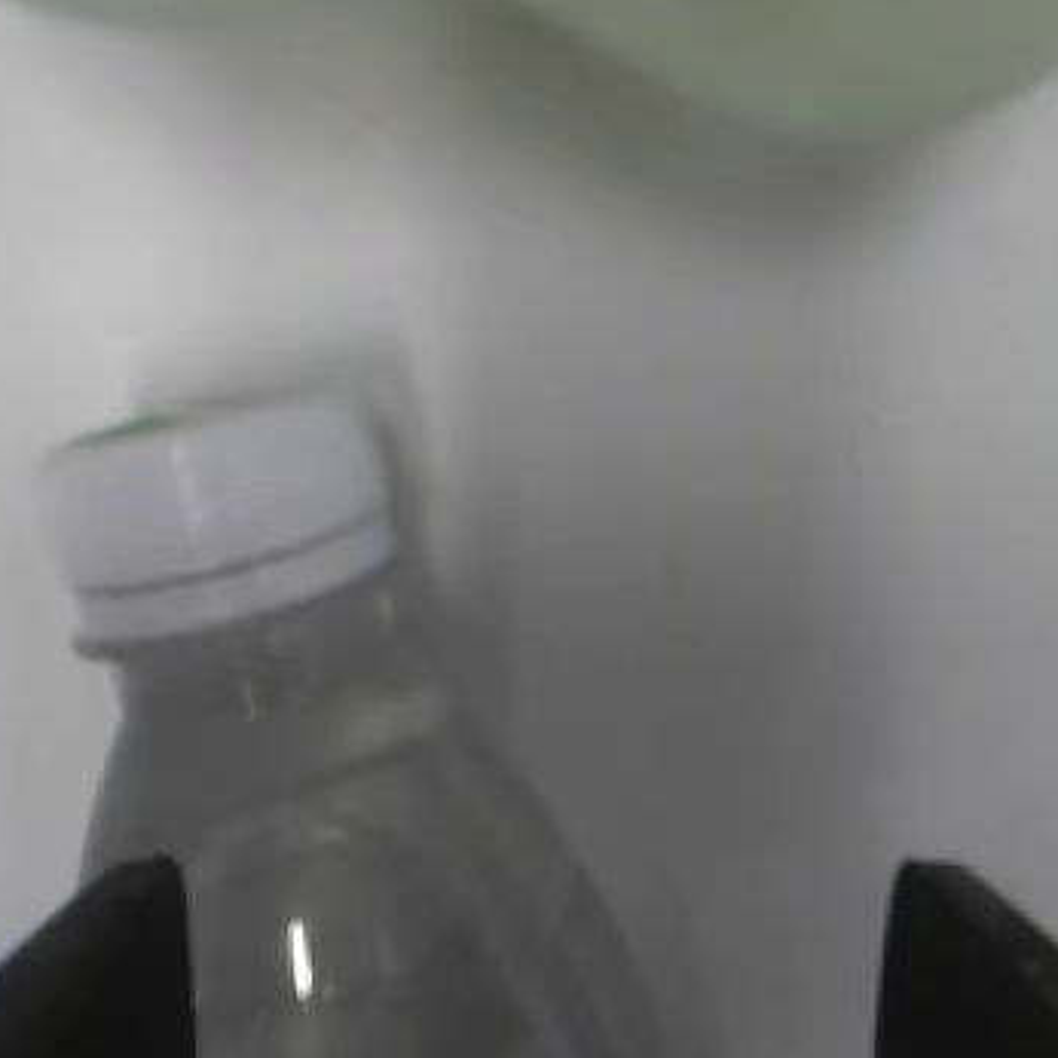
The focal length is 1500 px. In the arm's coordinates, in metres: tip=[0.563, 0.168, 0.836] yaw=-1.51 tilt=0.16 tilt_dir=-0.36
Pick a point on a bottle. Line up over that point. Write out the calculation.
Bottle: at (444, 912)
Where the gripper would land: (486, 741)
Offset right in the image: about -0.005 m
Offset up in the image: about -0.015 m
Image right, in the arm's axes = (cos(yaw), sin(yaw)) = (cos(-1.51), sin(-1.51)) = (0.061, -0.998)
Image up, in the arm's axes = (-sin(yaw), cos(yaw)) = (0.998, 0.061)
Move = offset right * image right + offset up * image up = -0.005 * (0.061, -0.998) + (-0.015) * (0.998, 0.061) = (-0.015, 0.004) m
Goal = tip + move = (0.563, 0.168) + (-0.015, 0.004) = (0.548, 0.172) m
Length of the move = sqrt((-0.015)^2 + 0.004^2) = 0.016 m
Already lined up (within 0.02 m)? 0.016 < 0.02, so yes
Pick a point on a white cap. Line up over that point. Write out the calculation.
White cap: at (212, 515)
Where the gripper would land: (486, 741)
Offset right in the image: about -0.029 m
Offset up in the image: about 0.029 m
Image right, in the arm's axes = (cos(yaw), sin(yaw)) = (cos(-1.51), sin(-1.51)) = (0.061, -0.998)
Image up, in the arm's axes = (-sin(yaw), cos(yaw)) = (0.998, 0.061)
Move = offset right * image right + offset up * image up = -0.029 * (0.061, -0.998) + 0.029 * (0.998, 0.061) = (0.027, 0.031) m
Goal = tip + move = (0.563, 0.168) + (0.027, 0.031) = (0.590, 0.199) m
Length of the move = sqrt(0.027^2 + 0.031^2) = 0.041 m
Already lined up (within 0.02 m)? 0.041 >= 0.02, so no
